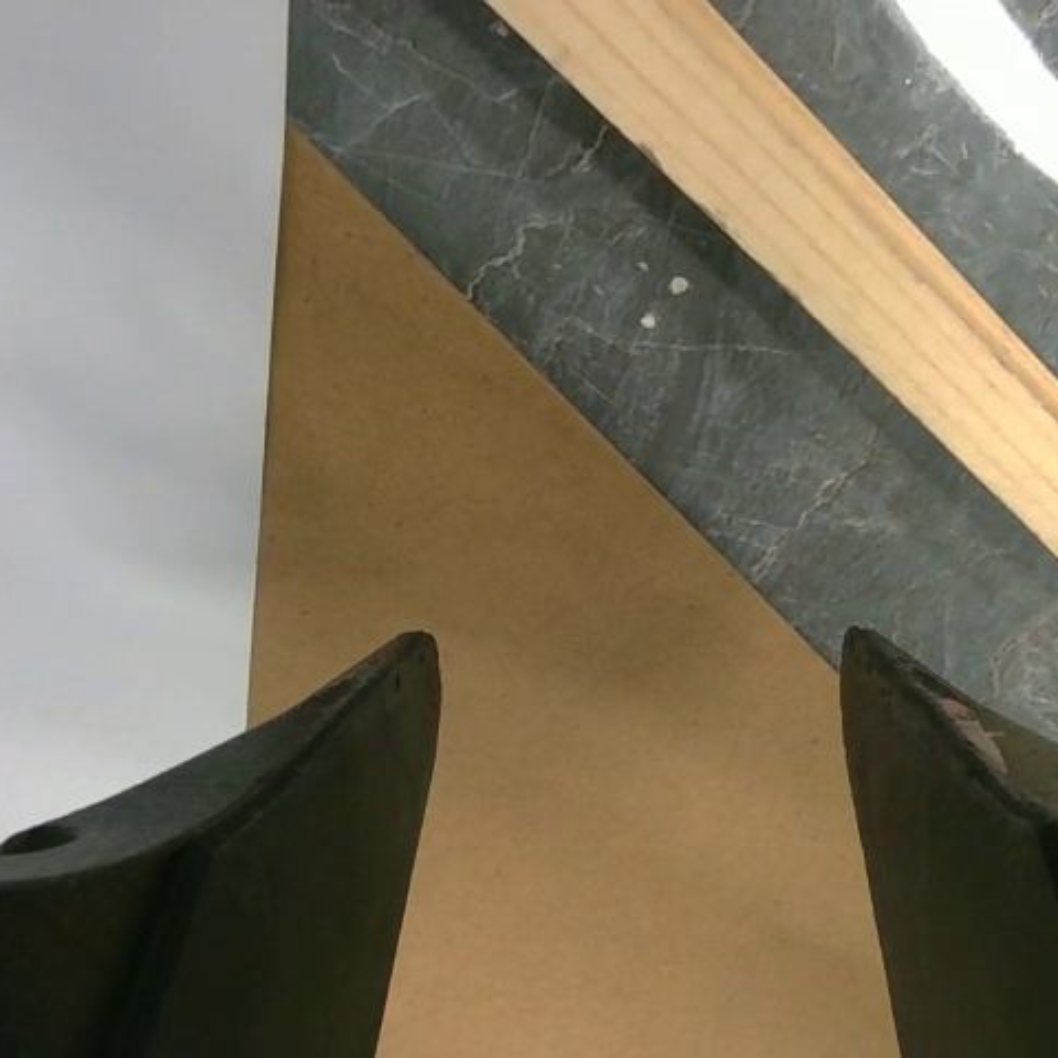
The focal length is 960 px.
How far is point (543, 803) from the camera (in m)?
0.197
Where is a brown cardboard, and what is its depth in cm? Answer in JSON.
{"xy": [642, 913], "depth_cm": 21.3}
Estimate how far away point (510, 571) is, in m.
0.171
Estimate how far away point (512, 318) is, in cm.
15.2
